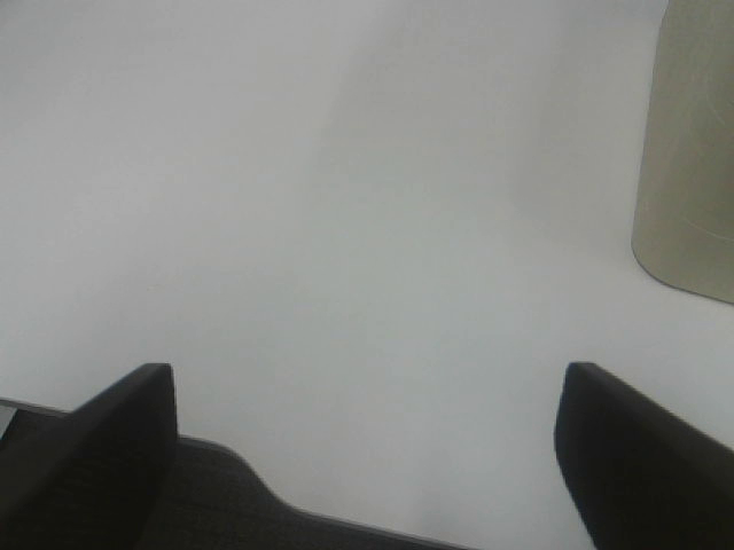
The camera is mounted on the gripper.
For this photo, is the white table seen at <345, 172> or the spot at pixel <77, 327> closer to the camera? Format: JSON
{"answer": "spot at pixel <77, 327>"}

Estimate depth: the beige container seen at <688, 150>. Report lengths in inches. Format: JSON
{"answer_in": 13.1}

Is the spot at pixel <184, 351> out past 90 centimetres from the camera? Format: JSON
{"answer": false}

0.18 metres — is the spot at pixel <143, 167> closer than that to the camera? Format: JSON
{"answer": false}

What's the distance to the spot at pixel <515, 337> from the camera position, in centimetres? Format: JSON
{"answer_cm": 37.1}

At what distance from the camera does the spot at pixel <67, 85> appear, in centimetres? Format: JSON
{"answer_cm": 47.9}

